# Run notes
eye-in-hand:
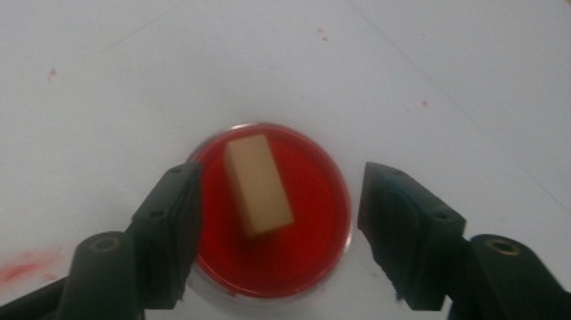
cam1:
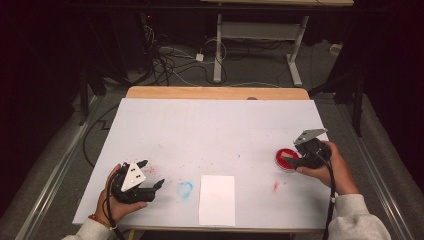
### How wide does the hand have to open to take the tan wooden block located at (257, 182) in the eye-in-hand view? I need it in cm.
1.7 centimetres

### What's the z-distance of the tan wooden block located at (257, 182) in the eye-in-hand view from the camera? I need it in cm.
11.6 centimetres

